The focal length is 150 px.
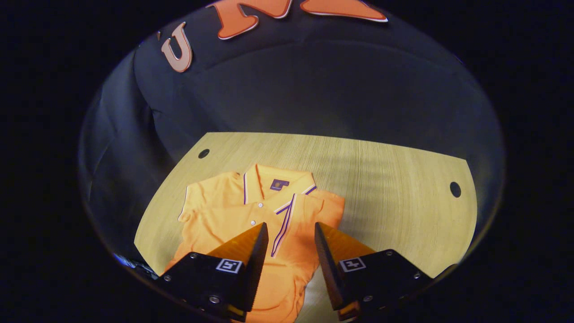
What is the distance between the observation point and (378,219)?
0.20 metres

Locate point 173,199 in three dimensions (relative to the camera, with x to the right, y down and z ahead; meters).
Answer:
(-0.377, 0.128, 0.350)

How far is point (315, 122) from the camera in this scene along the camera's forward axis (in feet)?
1.19

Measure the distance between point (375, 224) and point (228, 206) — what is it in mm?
306

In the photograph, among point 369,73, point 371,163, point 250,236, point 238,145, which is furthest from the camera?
point 238,145

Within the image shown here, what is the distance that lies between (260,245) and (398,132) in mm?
382

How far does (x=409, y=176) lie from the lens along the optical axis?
0.786ft

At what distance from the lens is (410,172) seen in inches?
9.55

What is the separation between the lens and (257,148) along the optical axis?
1.410 feet

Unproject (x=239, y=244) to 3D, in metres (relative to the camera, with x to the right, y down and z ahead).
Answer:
(-0.039, 0.072, 0.094)

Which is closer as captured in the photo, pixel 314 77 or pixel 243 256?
pixel 243 256

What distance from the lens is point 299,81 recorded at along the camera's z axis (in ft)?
0.87

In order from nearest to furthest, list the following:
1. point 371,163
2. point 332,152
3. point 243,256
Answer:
point 243,256 → point 371,163 → point 332,152

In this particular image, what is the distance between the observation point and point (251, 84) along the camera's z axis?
0.31 meters

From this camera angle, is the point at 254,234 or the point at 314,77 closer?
the point at 254,234

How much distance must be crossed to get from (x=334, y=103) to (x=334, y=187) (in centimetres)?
21.2

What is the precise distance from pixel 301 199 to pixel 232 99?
15.26 inches

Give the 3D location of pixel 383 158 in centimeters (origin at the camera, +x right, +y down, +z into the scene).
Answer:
(23.1, -1.9, 29.3)

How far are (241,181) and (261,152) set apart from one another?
12.0 cm

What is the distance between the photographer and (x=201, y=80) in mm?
331

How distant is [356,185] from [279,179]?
0.555 ft

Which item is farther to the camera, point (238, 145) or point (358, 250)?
point (238, 145)

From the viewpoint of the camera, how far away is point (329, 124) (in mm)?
349
